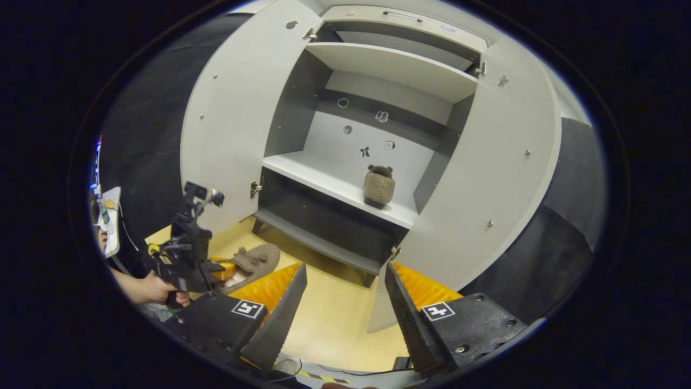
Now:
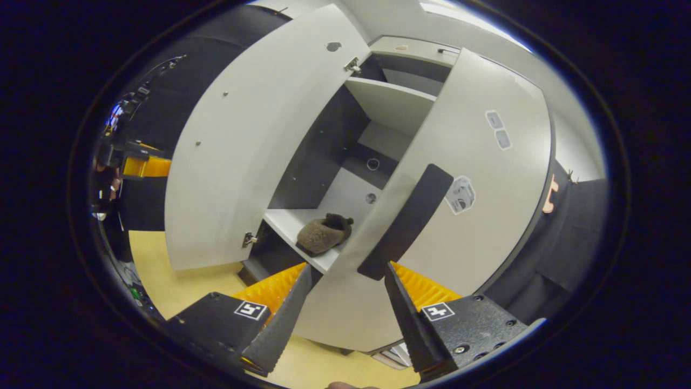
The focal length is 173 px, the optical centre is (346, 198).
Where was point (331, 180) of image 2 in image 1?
[309, 123]
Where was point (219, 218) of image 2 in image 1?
[229, 174]
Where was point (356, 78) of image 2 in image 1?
[314, 42]
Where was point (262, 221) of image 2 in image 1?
[263, 169]
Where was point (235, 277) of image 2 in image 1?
[251, 236]
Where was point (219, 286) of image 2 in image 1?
[240, 245]
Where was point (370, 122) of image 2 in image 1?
[333, 72]
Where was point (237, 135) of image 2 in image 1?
[231, 104]
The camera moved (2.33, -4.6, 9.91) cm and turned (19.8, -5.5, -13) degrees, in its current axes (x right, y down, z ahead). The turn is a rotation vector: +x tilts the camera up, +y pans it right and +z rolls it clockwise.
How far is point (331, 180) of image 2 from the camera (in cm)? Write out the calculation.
Match in image 1: (309, 123)
Lens distortion: too large to triangulate
Estimated depth ≈ 63.5 cm
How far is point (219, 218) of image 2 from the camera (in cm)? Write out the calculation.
Match in image 1: (229, 174)
Lens distortion: too large to triangulate
Estimated depth ≈ 29.9 cm
